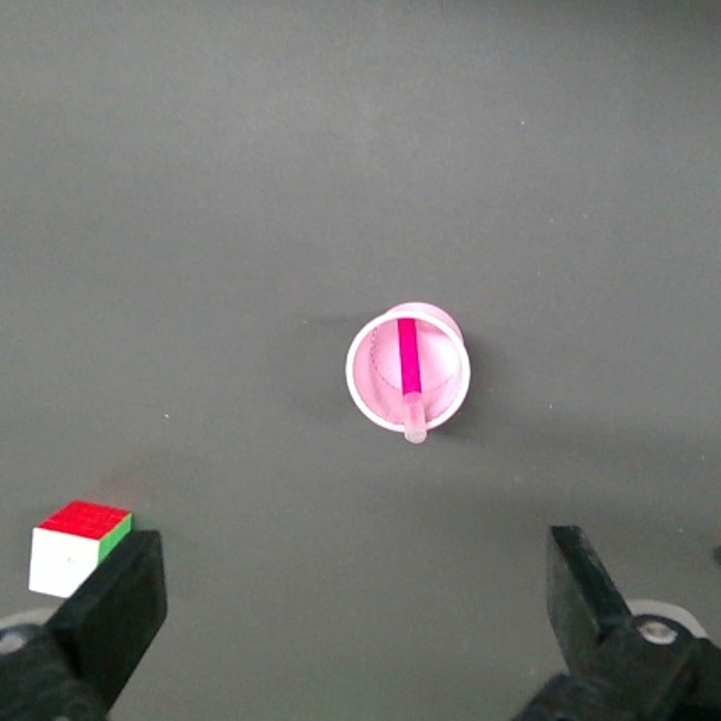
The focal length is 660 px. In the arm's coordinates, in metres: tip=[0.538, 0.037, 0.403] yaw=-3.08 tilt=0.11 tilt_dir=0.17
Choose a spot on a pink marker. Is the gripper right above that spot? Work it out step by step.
Pink marker: pixel (403, 346)
Where the gripper would land: (437, 350)
Error right in the picture ~ -0.024 m
Error up in the picture ~ 0.010 m
Picture right, in the arm's axes = (cos(yaw), sin(yaw)) = (cos(-3.08), sin(-3.08)) = (-0.998, -0.062)
Picture up, in the arm's axes = (-sin(yaw), cos(yaw)) = (0.062, -0.998)
Move = error right * picture right + error up * picture up = -0.024 * (-0.998, -0.062) + 0.010 * (0.062, -0.998) = (0.025, -0.008) m
Target = tip + move = (0.538, 0.037) + (0.025, -0.008) = (0.563, 0.029) m
Distance to move = sqrt(0.025**2 + (-0.008)**2) = 0.026 m
Lined up (within 0.02 m)? 0.026 >= 0.02, so no
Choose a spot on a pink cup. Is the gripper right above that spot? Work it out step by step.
Pink cup: pixel (373, 366)
Where the gripper would land: (437, 350)
Error right in the picture ~ -0.054 m
Error up in the picture ~ -0.012 m
Picture right, in the arm's axes = (cos(yaw), sin(yaw)) = (cos(-3.08), sin(-3.08)) = (-0.998, -0.062)
Picture up, in the arm's axes = (-sin(yaw), cos(yaw)) = (0.062, -0.998)
Move = error right * picture right + error up * picture up = -0.054 * (-0.998, -0.062) + (-0.012) * (0.062, -0.998) = (0.053, 0.015) m
Target = tip + move = (0.538, 0.037) + (0.053, 0.015) = (0.591, 0.052) m
Distance to move = sqrt(0.053**2 + 0.015**2) = 0.055 m
Lined up (within 0.02 m)? 0.055 >= 0.02, so no
